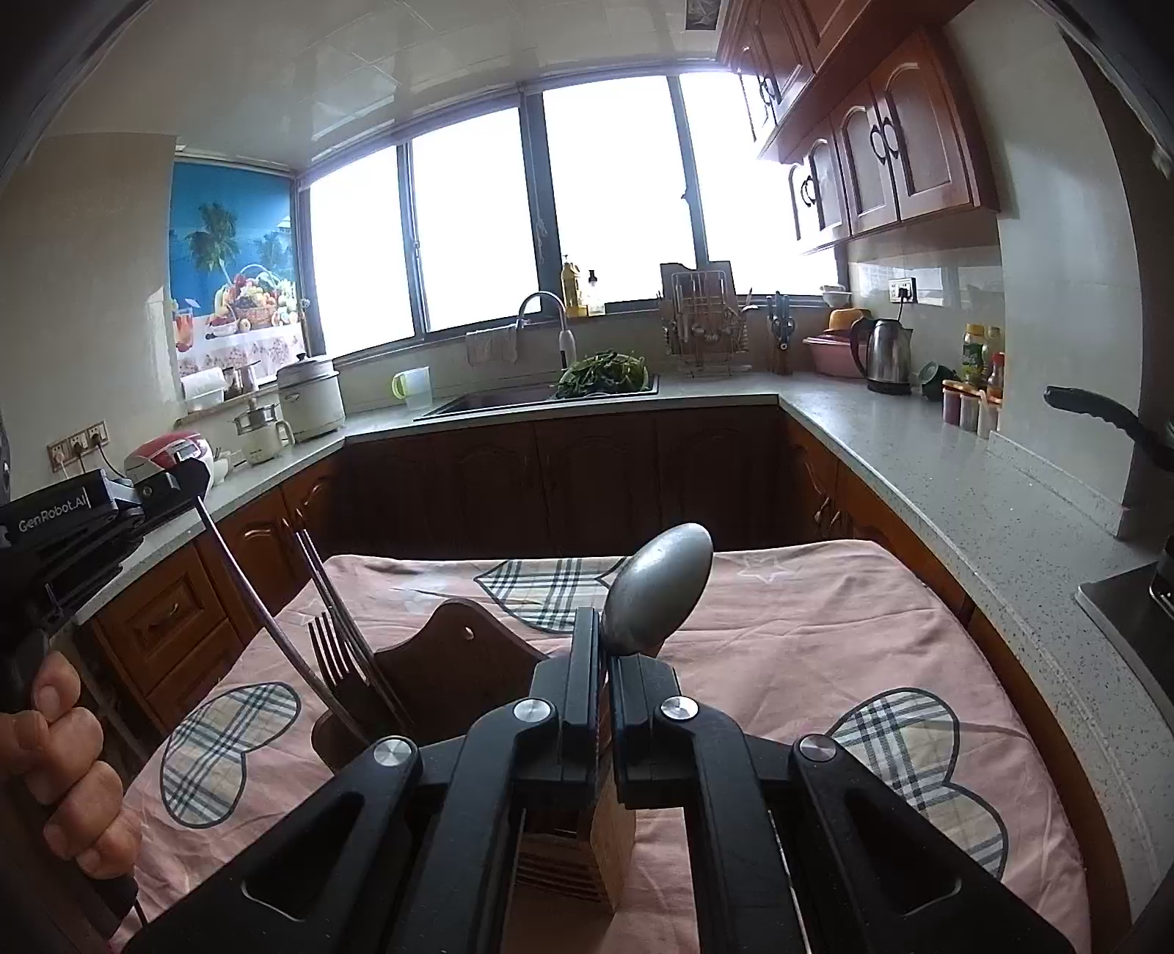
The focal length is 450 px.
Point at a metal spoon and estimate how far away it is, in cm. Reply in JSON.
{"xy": [654, 594], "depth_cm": 9.6}
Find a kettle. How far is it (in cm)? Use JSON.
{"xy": [886, 359], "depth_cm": 109.0}
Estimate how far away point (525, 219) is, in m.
1.741
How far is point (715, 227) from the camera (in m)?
1.656
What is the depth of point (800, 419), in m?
0.977
